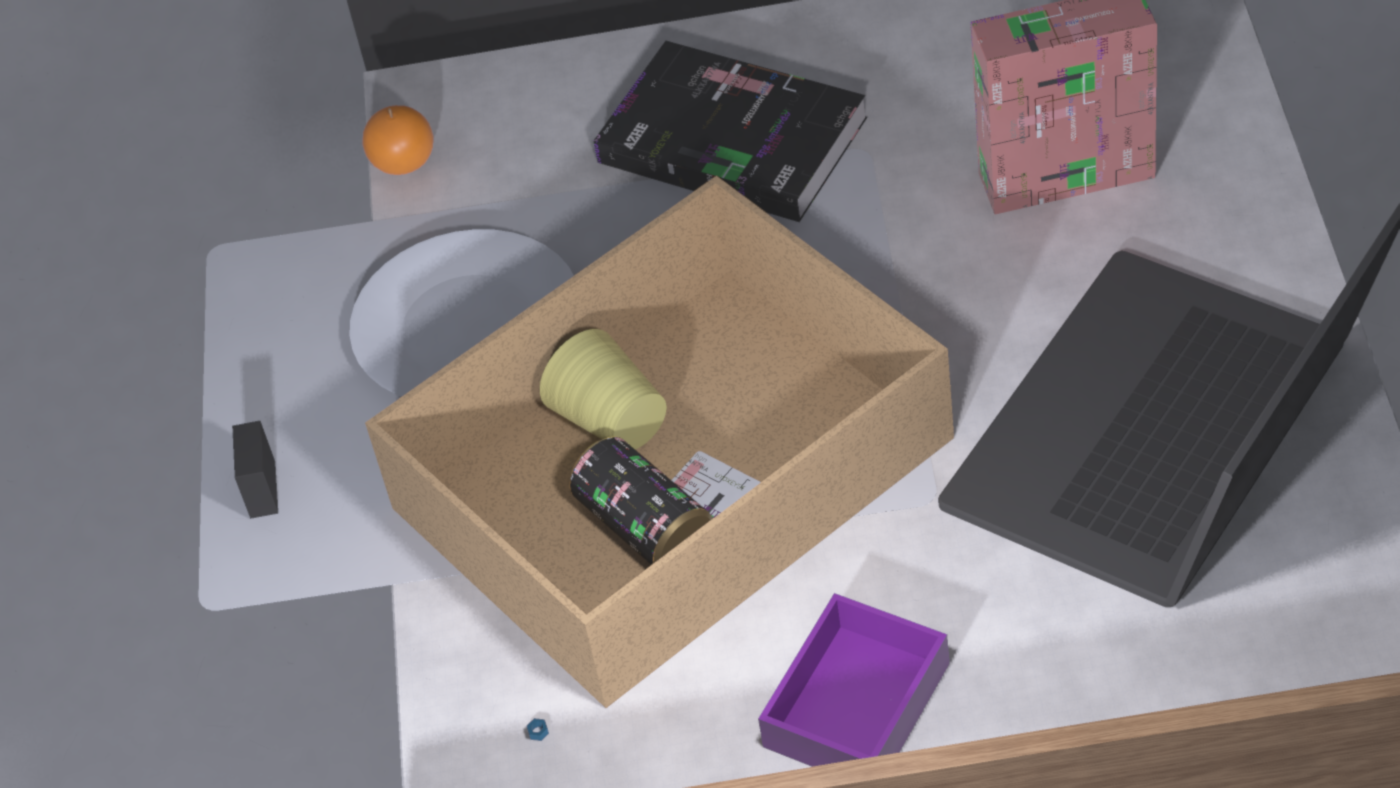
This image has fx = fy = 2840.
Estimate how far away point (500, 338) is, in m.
2.47
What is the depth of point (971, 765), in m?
2.14
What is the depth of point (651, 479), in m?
2.41
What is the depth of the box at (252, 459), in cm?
247.7
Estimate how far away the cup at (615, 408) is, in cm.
250.7
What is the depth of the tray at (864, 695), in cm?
234.2
